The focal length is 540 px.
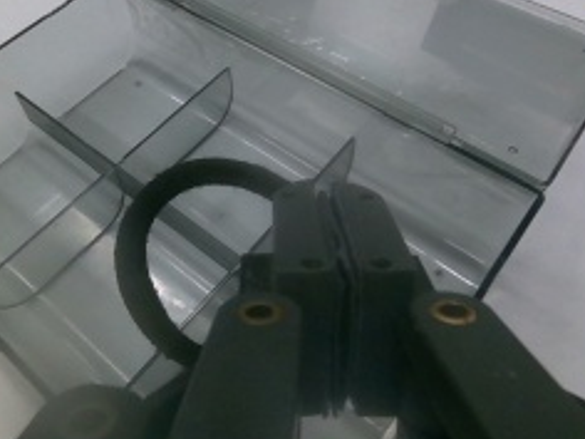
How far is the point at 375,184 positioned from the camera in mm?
200

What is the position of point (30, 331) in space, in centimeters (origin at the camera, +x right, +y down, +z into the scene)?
(-8.8, 3.7, 18.0)

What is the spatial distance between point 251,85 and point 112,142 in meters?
0.063

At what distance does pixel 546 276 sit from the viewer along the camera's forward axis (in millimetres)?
186

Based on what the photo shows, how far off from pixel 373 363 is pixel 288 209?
30 mm

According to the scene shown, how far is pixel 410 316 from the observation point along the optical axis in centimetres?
7.2

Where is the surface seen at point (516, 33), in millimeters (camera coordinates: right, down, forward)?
(100, -83, 239)

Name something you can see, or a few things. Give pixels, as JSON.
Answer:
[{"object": "black rubber ring", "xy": [152, 256]}]

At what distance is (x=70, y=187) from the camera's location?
20.7 cm

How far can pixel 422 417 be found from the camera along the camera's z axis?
0.071m

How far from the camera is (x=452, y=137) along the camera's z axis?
16.1 centimetres

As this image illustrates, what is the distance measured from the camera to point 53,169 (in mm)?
212

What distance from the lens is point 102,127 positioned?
8.81 inches

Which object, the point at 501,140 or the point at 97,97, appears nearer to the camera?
the point at 501,140

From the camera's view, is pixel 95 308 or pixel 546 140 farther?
pixel 546 140

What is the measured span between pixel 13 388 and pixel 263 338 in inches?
5.54

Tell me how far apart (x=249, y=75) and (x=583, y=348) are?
0.147 m

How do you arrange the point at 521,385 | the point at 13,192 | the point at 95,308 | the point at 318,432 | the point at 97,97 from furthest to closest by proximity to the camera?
the point at 97,97
the point at 13,192
the point at 95,308
the point at 318,432
the point at 521,385
